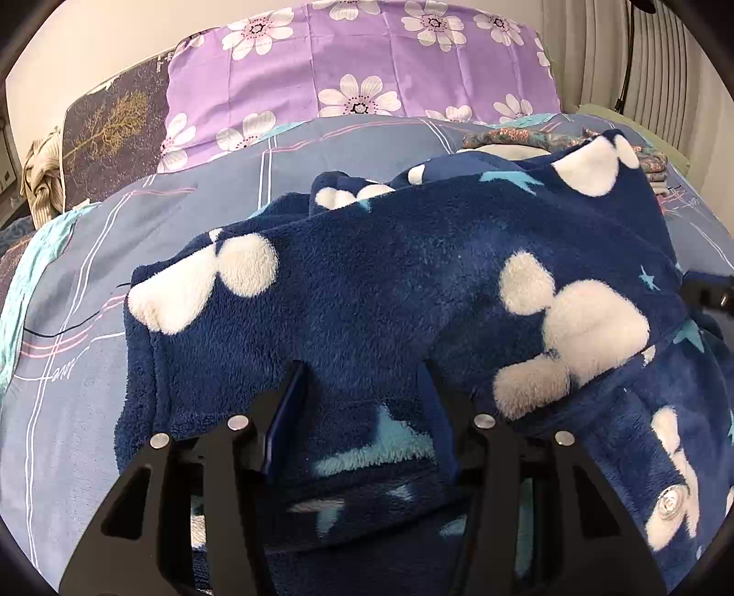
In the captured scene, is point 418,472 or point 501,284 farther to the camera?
point 501,284

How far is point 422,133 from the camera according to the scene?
17.03 inches

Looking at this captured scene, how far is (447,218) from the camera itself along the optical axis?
0.394ft

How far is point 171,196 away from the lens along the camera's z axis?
0.401 meters

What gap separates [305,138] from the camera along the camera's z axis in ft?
1.525

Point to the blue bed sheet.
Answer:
[82, 404]

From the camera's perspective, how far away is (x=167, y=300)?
0.106 meters

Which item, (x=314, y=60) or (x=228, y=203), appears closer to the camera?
(x=228, y=203)

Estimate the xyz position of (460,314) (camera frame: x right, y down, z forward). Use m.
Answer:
(0.037, 0.006, 0.104)

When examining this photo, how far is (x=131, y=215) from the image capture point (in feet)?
1.138

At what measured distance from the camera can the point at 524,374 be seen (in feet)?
0.297

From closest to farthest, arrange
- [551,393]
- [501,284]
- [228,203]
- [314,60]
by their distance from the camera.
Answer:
[551,393] → [501,284] → [228,203] → [314,60]

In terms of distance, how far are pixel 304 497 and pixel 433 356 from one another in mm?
66

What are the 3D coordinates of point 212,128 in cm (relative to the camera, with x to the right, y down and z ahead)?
(-42.9, -48.2, 61.0)

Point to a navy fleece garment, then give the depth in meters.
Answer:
(389, 293), 0.108 meters

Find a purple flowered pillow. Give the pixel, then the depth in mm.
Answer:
[357, 64], 632 mm

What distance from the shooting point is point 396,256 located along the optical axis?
114 mm

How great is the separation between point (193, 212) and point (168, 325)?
31.8cm

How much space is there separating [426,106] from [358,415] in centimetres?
88.9

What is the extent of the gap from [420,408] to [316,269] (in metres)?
0.066

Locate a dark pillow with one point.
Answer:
(114, 118)
